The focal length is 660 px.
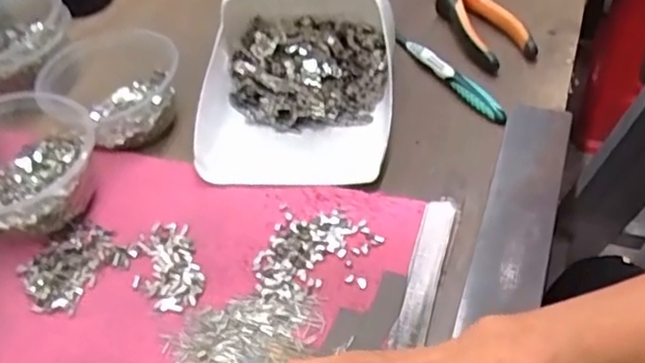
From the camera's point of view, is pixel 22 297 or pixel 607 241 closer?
pixel 22 297

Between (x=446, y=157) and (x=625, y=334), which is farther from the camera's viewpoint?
(x=446, y=157)

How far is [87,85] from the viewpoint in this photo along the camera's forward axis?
25.25 inches

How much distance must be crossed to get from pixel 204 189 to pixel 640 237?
84.0cm

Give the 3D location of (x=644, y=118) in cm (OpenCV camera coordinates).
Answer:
(41.8, -8.1, 82.4)

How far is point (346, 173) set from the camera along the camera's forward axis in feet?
1.64

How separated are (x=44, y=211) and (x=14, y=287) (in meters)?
0.06

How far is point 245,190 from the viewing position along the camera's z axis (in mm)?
504

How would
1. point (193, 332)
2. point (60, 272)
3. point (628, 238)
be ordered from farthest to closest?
1. point (628, 238)
2. point (60, 272)
3. point (193, 332)

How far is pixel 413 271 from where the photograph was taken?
431 millimetres

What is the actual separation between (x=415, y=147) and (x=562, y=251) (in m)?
0.71

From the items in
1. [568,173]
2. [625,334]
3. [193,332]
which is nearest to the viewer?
[625,334]

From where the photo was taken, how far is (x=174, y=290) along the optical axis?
44.7 centimetres

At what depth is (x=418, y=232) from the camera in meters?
0.45

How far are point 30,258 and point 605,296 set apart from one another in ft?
1.26

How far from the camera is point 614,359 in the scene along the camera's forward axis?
0.31 m

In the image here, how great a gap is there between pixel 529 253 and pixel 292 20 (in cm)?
29.6

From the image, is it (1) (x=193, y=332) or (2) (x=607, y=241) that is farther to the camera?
(2) (x=607, y=241)

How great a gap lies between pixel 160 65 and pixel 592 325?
0.42m

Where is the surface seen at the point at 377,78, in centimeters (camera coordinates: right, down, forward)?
(4.7, -8.7, 55.4)

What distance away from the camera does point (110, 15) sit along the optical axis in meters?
0.73

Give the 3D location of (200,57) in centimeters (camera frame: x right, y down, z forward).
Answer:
(-11.3, -11.6, 62.6)

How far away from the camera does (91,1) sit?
28.91 inches
